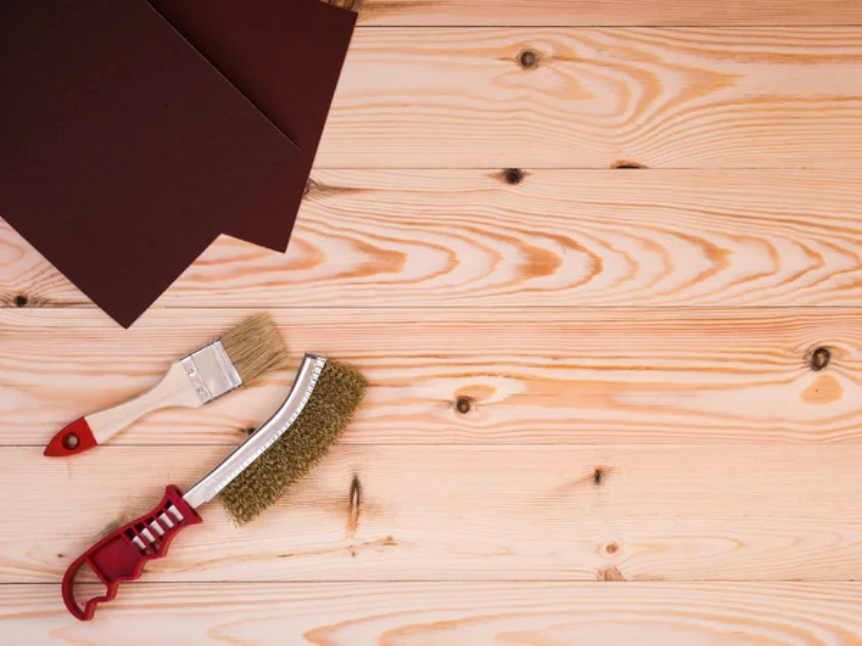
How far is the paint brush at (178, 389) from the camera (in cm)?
84.6
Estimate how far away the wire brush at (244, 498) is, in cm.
83.6
